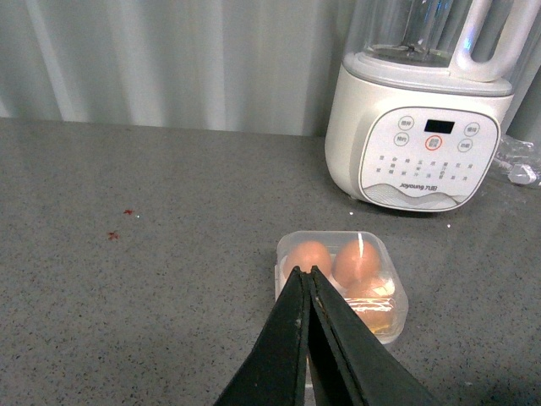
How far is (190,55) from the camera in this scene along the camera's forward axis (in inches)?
24.01

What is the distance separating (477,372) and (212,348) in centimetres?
21.8

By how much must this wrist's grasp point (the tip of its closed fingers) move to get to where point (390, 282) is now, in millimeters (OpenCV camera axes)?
(85, 37, 159)

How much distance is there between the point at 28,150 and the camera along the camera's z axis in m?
0.557

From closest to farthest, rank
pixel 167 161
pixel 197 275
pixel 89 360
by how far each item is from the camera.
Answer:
pixel 89 360 < pixel 197 275 < pixel 167 161

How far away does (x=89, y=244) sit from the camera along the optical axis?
37.1cm

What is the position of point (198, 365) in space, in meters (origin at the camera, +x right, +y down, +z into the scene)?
(-0.056, 0.123, 0.262)

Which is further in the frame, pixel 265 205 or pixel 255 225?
pixel 265 205

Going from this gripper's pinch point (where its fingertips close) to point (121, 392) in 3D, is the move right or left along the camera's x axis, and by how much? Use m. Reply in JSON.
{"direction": "left", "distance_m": 0.117}

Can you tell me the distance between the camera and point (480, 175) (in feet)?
1.317

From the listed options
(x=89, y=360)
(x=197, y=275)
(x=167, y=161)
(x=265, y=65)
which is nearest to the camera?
(x=89, y=360)

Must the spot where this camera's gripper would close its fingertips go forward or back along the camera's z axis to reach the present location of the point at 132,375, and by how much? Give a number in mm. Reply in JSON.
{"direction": "forward", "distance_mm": 151}

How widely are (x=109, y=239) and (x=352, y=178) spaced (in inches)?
11.86

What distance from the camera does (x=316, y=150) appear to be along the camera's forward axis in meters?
0.624

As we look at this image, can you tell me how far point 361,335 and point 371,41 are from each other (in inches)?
18.43

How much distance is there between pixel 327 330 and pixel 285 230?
1.124 ft

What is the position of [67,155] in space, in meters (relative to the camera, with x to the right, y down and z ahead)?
(-0.334, -0.087, 0.550)

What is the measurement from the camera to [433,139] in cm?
37.8

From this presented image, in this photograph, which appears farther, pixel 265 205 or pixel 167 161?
pixel 167 161

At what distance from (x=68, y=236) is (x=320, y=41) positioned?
0.493m

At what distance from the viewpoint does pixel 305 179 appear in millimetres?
524

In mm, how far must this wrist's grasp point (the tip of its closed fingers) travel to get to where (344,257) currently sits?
207

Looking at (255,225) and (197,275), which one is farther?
(255,225)

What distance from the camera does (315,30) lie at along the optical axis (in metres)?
0.570

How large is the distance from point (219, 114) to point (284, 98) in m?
0.132

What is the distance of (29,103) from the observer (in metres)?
0.673

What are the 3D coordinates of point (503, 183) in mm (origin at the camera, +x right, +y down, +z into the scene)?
(394, -41, 565)
